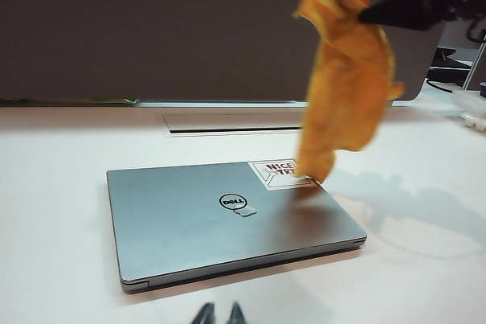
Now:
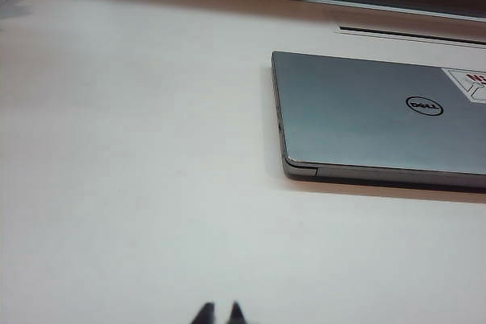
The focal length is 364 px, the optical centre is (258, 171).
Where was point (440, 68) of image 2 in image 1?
[247, 163]
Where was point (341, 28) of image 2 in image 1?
[171, 132]
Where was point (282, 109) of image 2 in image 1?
[115, 231]
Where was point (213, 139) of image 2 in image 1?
[53, 272]
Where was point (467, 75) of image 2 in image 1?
[266, 166]
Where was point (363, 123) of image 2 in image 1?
[185, 229]
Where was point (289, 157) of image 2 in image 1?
[123, 278]
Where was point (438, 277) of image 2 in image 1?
out of view
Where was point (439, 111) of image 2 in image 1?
[243, 204]
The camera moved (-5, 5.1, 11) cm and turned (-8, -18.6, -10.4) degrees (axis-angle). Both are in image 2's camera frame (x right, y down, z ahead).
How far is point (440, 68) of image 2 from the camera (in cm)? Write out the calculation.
Match in image 1: (247, 163)
Lens distortion: small
Without the rotation = (247, 163) rotated by (8, 18.6, 10.4) degrees = (375, 119)
Disparity in x = 375 - 440 = -65 px
Pixels from centre = 375 - 258 = 117 px
Depth = (focal length × move right - pixels from centre × move ahead) / disparity = (364 × (-5) - 117 × 11) / (-65) = (-1820 - 1287) / (-65) = -3107 / (-65) = 47.8 cm
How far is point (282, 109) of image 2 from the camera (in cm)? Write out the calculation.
Match in image 1: (115, 231)
Lens distortion: small
Without the rotation = (115, 231) rotated by (8, 18.6, 10.4) degrees = (237, 163)
Disparity in y = 163 - 109 = 54 px
Pixels from centre = 163 - 171 = -8 px
Depth = (focal length × move down - pixels from centre × move ahead) / disparity = (364 × 5.1 - (-8) × 11) / 54 = (1856.4 - (-88)) / 54 = 1944.4 / 54 = 36.0 cm
